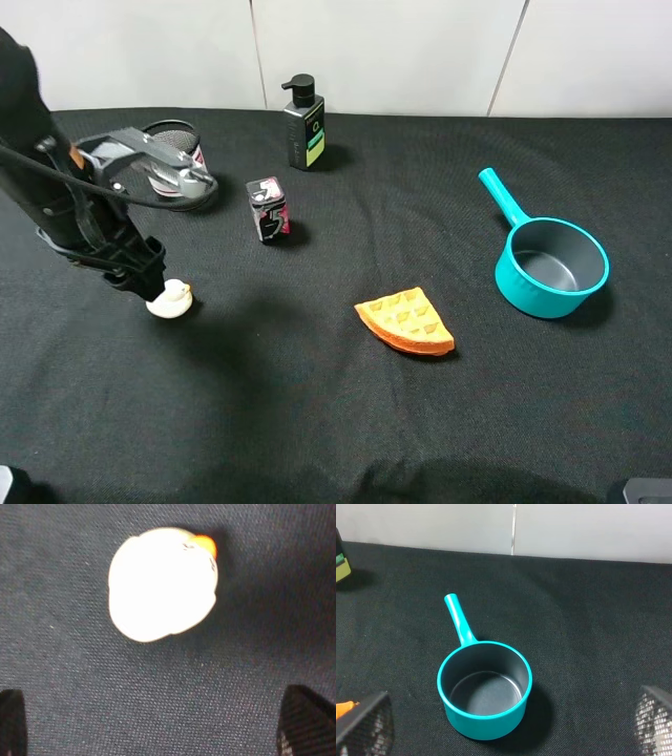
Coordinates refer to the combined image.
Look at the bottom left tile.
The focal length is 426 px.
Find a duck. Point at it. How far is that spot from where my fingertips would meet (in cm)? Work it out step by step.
Where the fingertips would meet: pixel (149, 717), depth ≈ 12.4 cm
Duck: pixel (162, 583), depth ≈ 15.9 cm
Ahead = object depth − fingertip depth = 15.9 − 12.4 = 3.5 cm
Right of the fingertips ≈ 0.6 cm
Down from the fingertips ≈ -4.2 cm
Distance = √(ahead² + right² + down²) = √(3.5² + 0.6² + (-4.2)²) = 5.5 cm
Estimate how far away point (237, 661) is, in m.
0.208
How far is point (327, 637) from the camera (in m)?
0.204
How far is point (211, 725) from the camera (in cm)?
21.8
